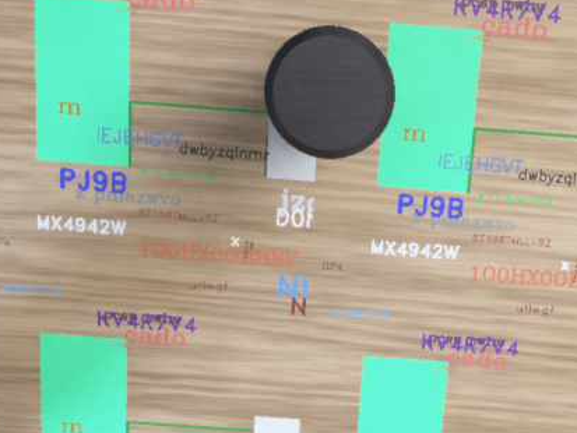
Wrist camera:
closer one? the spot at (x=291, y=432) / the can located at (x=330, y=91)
can located at (x=330, y=91)
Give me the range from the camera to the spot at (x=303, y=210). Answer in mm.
506
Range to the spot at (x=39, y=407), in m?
0.542
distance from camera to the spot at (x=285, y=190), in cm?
50.5
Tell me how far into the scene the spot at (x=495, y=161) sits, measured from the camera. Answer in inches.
19.4
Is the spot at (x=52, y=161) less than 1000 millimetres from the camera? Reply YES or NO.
YES
